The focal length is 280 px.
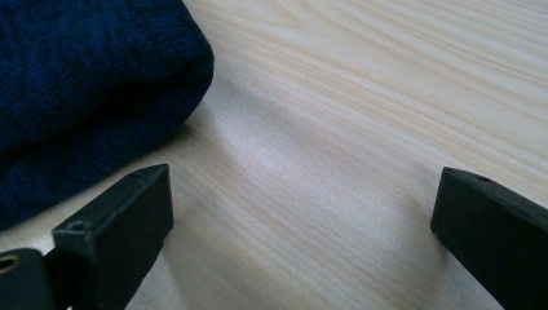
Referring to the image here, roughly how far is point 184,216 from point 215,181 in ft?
0.06

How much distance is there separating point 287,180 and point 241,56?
0.224 ft

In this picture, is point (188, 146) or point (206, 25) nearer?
point (188, 146)

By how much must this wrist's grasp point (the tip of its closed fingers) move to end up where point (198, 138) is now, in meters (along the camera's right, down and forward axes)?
(-0.040, -0.013, 0.004)

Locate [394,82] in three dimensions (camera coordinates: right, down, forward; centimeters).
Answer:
(5.7, -3.4, 13.1)

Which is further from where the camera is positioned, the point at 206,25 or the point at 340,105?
the point at 206,25

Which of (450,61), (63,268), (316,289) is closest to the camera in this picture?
(63,268)

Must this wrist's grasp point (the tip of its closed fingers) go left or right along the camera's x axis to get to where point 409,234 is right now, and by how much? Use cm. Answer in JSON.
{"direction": "right", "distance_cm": 3.9}

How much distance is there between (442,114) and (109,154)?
14.2cm

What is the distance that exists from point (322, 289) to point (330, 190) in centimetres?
3.5

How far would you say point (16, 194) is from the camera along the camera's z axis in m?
0.10

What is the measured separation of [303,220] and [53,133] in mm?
100

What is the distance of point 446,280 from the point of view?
0.305 ft

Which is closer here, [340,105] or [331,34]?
[340,105]

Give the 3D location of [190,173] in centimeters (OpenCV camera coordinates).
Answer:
(-3.2, 0.7, 11.0)

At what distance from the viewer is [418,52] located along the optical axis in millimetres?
140

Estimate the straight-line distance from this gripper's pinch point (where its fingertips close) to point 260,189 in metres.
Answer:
0.02

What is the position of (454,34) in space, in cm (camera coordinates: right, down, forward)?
(9.4, -6.3, 14.6)

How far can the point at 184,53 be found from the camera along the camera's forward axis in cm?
9.7

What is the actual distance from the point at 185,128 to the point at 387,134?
8.5 cm

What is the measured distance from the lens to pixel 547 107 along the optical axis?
0.12m

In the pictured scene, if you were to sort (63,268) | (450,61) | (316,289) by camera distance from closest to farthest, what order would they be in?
(63,268), (316,289), (450,61)

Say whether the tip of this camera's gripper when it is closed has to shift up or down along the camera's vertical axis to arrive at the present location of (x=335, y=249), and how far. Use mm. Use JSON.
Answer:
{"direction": "down", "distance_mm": 26}

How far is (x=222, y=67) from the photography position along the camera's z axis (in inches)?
5.28

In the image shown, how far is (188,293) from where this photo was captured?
91 mm

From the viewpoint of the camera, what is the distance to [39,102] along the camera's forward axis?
96 mm

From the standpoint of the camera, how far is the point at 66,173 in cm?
11.0
